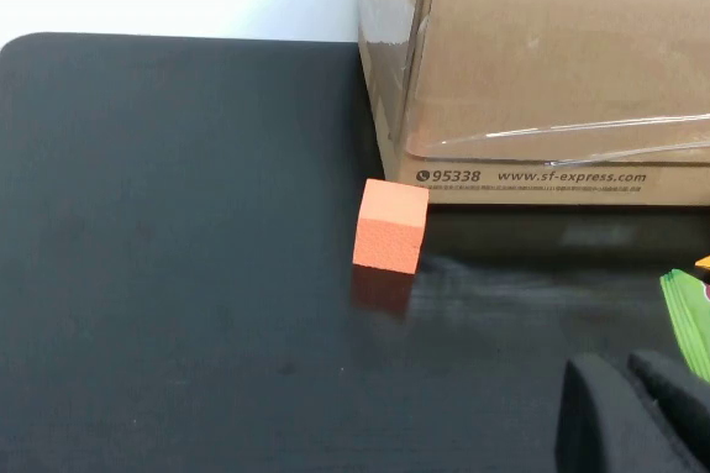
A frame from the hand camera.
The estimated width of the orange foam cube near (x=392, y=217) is 3.6 centimetres.
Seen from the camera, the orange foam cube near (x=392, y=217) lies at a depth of 41.7 centimetres.
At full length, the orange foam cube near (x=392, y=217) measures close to 5.1 centimetres.
